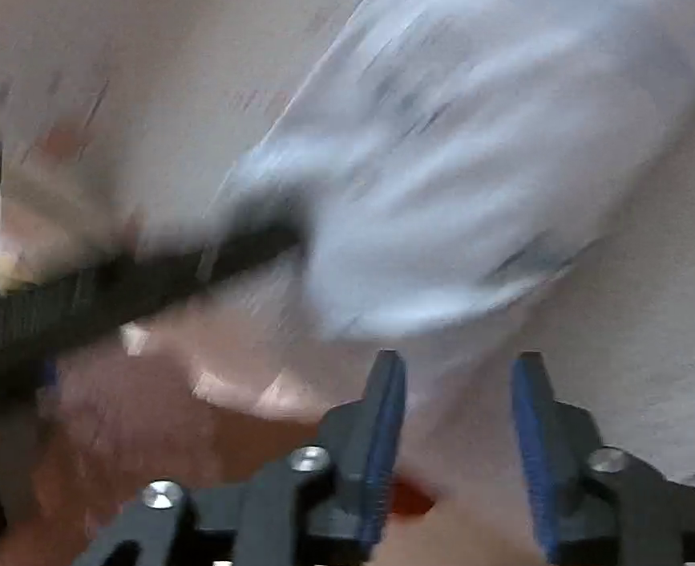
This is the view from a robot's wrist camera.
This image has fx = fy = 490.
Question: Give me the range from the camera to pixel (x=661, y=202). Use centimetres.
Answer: Around 13.2 centimetres

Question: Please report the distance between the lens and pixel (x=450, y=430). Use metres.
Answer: Around 0.159 metres

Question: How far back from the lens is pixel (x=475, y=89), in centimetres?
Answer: Around 11.4 centimetres

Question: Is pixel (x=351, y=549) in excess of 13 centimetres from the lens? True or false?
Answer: False

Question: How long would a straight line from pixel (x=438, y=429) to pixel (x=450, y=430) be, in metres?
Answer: Around 0.004 metres

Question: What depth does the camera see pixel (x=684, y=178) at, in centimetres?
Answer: Around 12.9 centimetres

